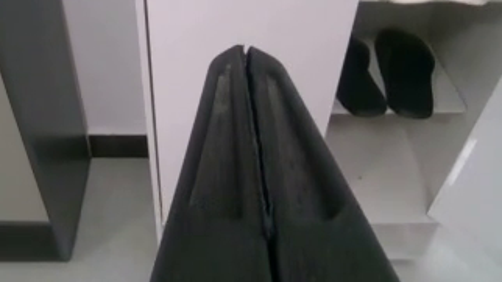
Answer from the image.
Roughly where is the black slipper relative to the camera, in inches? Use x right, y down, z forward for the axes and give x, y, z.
[13.6, -2.2, 34.4]
